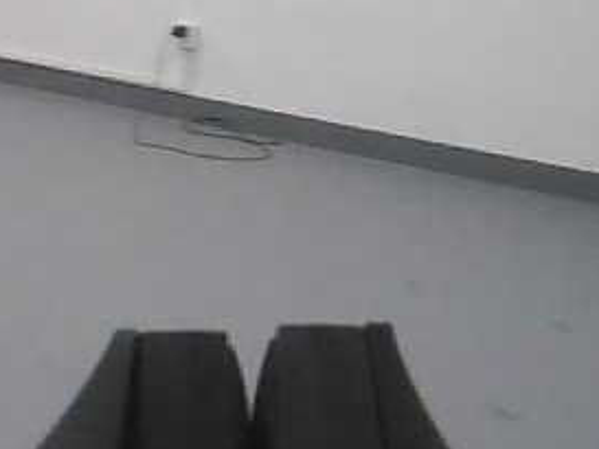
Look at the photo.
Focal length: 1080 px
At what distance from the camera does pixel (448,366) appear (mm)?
2226
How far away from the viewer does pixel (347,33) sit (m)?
3.535
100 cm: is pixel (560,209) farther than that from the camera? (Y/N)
Y.
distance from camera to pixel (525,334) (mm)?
2410
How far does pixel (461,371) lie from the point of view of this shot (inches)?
87.0
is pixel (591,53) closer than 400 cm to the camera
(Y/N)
Y.
